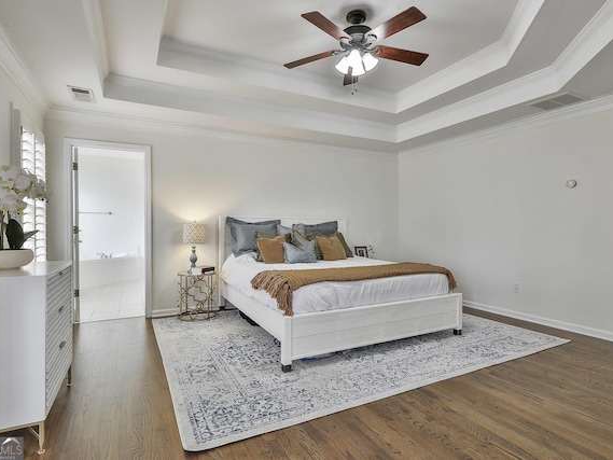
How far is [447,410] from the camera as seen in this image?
2191 millimetres

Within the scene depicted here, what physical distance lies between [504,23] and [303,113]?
7.58 ft

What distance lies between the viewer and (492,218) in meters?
4.69

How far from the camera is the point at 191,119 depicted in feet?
13.6

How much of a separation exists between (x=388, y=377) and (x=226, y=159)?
337cm

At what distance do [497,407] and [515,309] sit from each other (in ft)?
8.57

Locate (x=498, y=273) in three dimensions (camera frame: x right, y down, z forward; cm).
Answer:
(251, 57, 463)

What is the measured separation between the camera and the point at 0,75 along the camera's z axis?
2.49 meters

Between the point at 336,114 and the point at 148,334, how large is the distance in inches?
137

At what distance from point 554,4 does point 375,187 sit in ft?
12.1

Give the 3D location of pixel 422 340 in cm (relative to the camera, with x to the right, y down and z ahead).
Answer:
(115, 110, 348)

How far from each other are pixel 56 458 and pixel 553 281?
15.5 ft

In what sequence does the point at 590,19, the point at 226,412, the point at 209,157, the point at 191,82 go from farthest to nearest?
1. the point at 209,157
2. the point at 191,82
3. the point at 590,19
4. the point at 226,412

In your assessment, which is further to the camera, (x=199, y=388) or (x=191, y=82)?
(x=191, y=82)

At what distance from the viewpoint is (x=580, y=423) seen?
6.81 ft

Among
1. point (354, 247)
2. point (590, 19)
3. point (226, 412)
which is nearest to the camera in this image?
point (226, 412)

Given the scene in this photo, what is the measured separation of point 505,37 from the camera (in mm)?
3183

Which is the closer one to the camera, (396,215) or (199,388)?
(199,388)

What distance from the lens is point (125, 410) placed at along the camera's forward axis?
2104 mm

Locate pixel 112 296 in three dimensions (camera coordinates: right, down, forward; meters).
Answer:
(-3.07, 1.06, 5.45)

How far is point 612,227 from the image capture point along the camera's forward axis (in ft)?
11.9

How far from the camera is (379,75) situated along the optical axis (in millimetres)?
3979

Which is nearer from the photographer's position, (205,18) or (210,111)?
(205,18)
